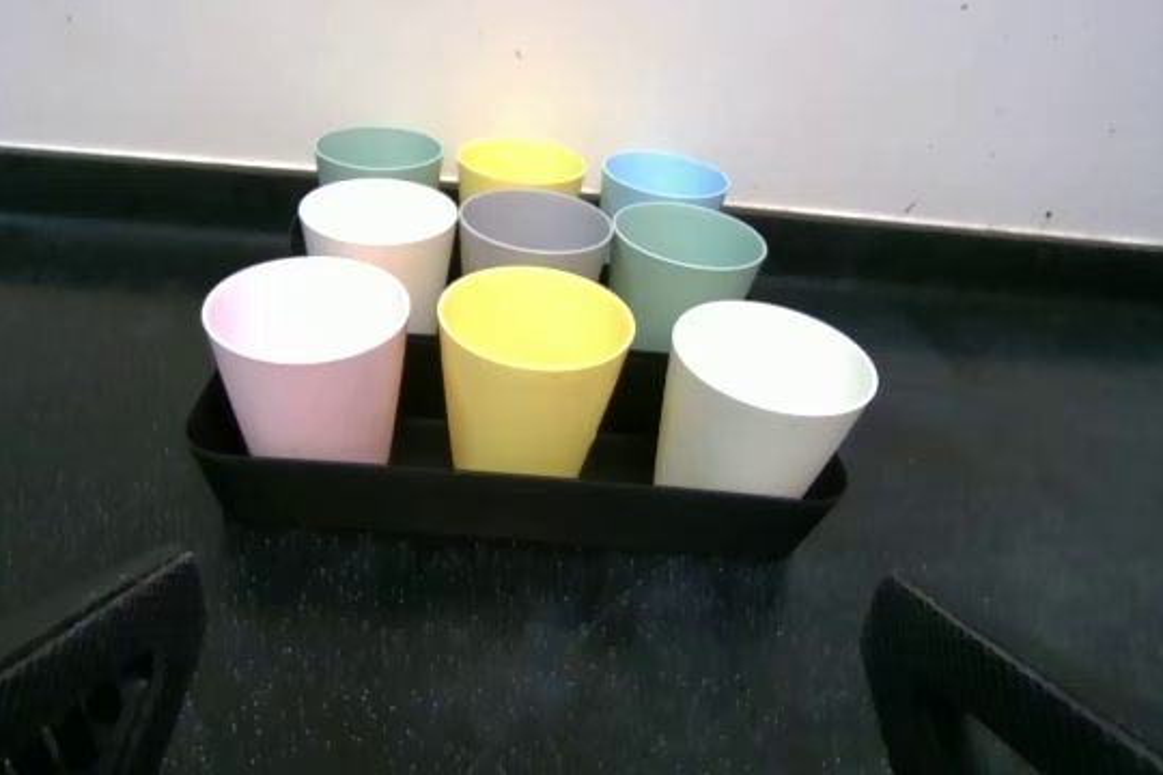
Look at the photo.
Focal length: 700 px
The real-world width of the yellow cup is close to 7 centimeters.
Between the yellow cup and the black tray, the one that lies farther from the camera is the black tray.
